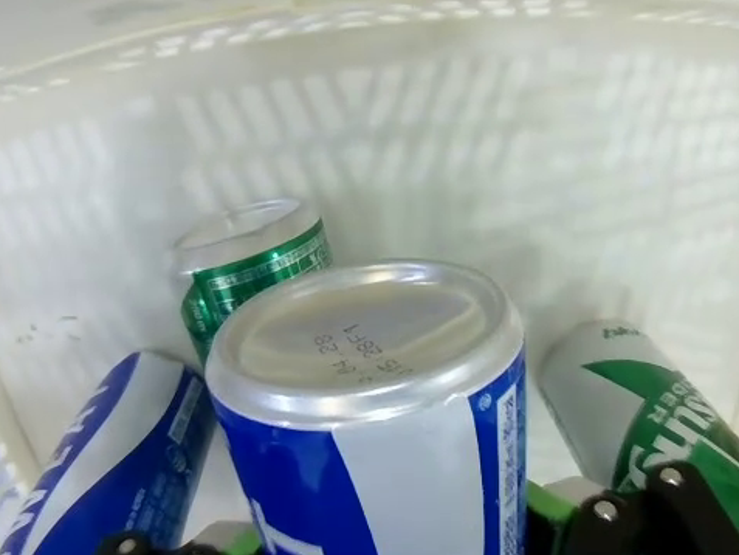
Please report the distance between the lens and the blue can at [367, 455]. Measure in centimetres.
Approximately 8.2 cm.

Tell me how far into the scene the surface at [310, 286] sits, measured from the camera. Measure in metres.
Approximately 0.119 m.

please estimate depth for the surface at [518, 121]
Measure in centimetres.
That's 19.0 cm.

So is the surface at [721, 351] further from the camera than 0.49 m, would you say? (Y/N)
N

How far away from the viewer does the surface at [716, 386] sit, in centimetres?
It's about 23.3 cm away.

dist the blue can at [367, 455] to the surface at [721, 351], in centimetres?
The distance is about 21.9 cm.

